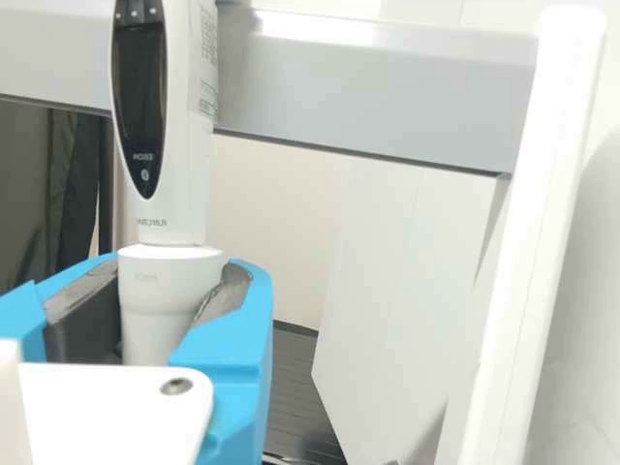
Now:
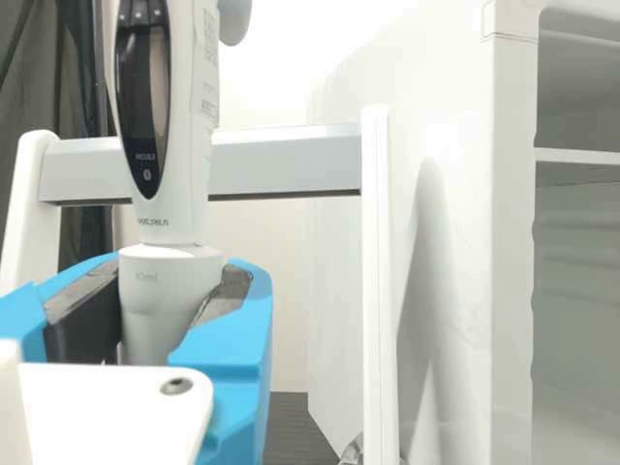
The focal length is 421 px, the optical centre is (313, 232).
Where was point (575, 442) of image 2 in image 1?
out of view
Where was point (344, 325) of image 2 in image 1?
[383, 313]
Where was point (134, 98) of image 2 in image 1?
on the gripper
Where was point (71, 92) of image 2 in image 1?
out of view
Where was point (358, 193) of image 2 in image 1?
[498, 175]
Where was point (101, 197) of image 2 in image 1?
[46, 97]
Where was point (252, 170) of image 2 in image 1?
[312, 100]
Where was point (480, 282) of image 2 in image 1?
out of view
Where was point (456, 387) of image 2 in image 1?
out of view
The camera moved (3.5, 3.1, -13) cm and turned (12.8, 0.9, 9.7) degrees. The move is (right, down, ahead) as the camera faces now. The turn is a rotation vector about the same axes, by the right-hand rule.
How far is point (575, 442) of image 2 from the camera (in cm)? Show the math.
Same point in image 1: out of view, so can't triangulate
Estimated depth ≈ 43.0 cm
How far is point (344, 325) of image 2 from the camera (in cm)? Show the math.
Same point in image 1: (383, 313)
Lens distortion: small
Without the rotation = (383, 313) rotated by (-12.8, -0.9, -9.7) degrees = (403, 402)
Shift in y = 402 - 325 = 77 px
Pixels from centre = 402 - 232 = 170 px
Depth = (focal length · move down - pixels from centre · move ahead) / shift = (421 · 3.1 - 170 · (-13)) / 77 = (1305.1 - (-2210)) / 77 = 3515.1 / 77 = 45.7 cm
